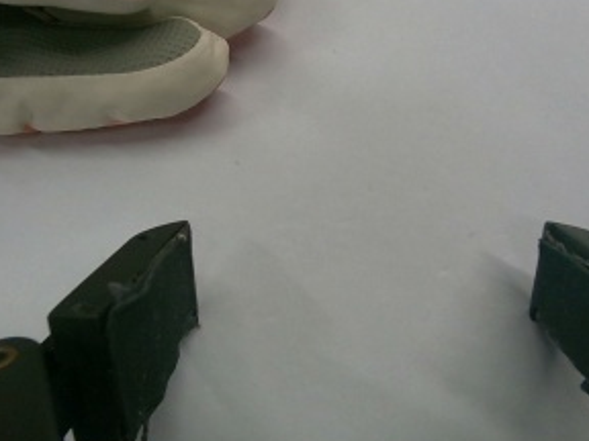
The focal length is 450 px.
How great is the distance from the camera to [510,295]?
108mm

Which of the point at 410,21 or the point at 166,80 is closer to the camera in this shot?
the point at 166,80

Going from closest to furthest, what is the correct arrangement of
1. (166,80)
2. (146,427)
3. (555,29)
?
(146,427) → (166,80) → (555,29)

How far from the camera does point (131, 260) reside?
7.5cm

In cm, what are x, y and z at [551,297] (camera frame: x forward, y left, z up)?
(8.3, -5.0, -1.5)

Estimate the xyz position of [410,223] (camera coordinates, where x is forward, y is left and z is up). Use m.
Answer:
(0.118, -0.031, -0.001)

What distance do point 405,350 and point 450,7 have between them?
0.122 meters

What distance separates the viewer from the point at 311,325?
0.354 feet

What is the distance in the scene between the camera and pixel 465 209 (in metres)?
0.119

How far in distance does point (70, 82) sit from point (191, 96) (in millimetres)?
30

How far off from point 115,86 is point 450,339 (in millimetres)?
105

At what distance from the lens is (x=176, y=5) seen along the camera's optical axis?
0.406 feet

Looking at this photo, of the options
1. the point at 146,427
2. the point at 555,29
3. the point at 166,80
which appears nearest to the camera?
the point at 146,427

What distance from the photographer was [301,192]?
4.88 inches

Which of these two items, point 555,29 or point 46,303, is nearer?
point 46,303

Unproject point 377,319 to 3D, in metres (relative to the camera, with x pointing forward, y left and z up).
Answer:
(0.108, -0.020, -0.024)

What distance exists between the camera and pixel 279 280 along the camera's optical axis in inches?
4.46

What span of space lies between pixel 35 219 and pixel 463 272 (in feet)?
0.376

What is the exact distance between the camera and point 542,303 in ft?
0.281

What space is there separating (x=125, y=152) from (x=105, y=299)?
0.079m

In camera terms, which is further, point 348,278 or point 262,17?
point 262,17

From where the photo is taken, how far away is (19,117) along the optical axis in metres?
0.123

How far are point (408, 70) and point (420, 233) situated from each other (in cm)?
5.8
